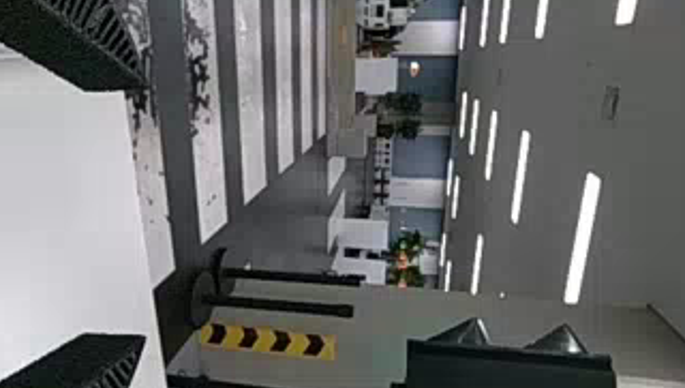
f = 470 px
- which one closer to camera, the surface at (x=472, y=166) or the surface at (x=574, y=157)?
[A] the surface at (x=472, y=166)
[B] the surface at (x=574, y=157)
- [B] the surface at (x=574, y=157)
- which one closer to camera, the surface at (x=260, y=254) or the surface at (x=416, y=363)?
[A] the surface at (x=260, y=254)
[B] the surface at (x=416, y=363)
- [B] the surface at (x=416, y=363)
- which one closer to camera, the surface at (x=523, y=217) or the surface at (x=632, y=58)?
[A] the surface at (x=632, y=58)
[B] the surface at (x=523, y=217)
- [A] the surface at (x=632, y=58)
- Depth to the surface at (x=572, y=95), please.
[A] 15.4 ft
[B] 8.0 ft
[C] 4.2 ft
[D] 2.2 ft
- [A] 15.4 ft
- Between the surface at (x=416, y=363) and the surface at (x=572, y=95), what's the distance?
[A] 5.9 ft
[B] 12.7 ft
- [B] 12.7 ft
- How far is the surface at (x=523, y=217) from the surface at (x=472, y=166)?
[A] 4.2 ft
[B] 8.0 ft
[C] 15.1 ft
[D] 28.7 ft
- [C] 15.1 ft
- Distance of the surface at (x=632, y=58) relative to the surface at (x=574, y=157)?
[A] 5.7 ft
[B] 3.9 ft
- [B] 3.9 ft
